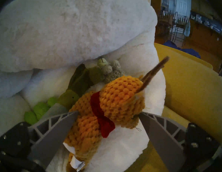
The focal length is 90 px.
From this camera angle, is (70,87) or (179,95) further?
(179,95)

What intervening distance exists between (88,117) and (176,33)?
4.27 metres

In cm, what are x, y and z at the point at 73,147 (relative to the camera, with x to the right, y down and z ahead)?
(-4.6, 7.5, 9.9)

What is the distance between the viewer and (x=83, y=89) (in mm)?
189

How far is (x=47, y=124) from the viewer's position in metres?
0.07

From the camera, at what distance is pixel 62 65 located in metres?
0.17

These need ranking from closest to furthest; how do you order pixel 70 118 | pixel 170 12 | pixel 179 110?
pixel 70 118 < pixel 179 110 < pixel 170 12

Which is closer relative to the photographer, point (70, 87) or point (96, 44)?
point (96, 44)

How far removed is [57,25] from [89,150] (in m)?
0.15

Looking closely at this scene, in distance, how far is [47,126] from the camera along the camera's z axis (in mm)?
69

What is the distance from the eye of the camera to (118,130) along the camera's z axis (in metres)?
0.15

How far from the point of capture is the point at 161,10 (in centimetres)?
241.9

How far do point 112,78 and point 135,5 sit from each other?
14.9cm

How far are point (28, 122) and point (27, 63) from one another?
0.14 metres

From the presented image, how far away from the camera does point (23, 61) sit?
0.10m

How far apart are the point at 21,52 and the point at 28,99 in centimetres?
18.5

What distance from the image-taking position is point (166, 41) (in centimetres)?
274.2

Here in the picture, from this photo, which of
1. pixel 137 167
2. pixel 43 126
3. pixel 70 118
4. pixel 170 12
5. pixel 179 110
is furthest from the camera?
pixel 170 12

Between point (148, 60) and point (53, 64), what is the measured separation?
0.775 feet

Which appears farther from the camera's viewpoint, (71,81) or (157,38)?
(157,38)

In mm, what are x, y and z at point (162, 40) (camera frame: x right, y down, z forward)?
(1781, -1561, 2944)

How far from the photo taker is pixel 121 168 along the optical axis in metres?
0.13

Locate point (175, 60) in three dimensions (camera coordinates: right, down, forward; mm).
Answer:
(415, -163, 548)
